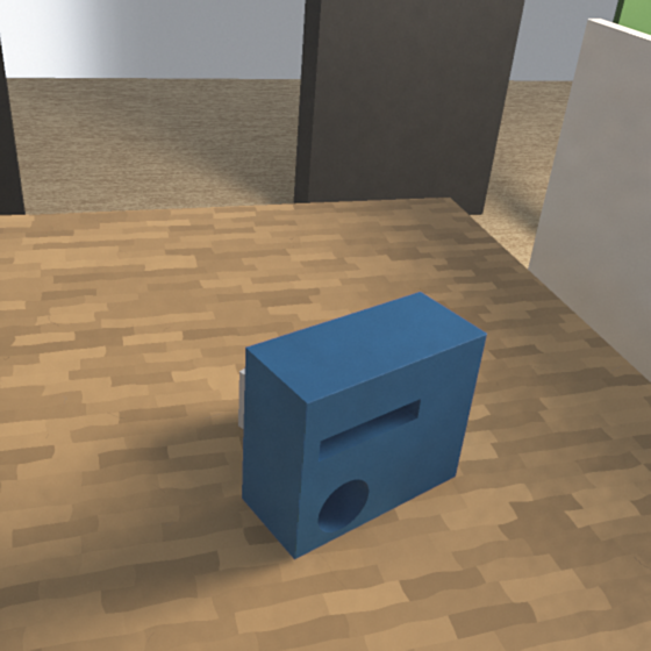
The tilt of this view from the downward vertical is 59 deg.
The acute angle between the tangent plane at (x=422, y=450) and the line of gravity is 0 deg.
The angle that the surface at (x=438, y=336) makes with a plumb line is 90 deg.
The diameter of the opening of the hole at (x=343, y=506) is 0.04 metres.
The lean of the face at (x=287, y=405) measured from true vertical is 0 deg.
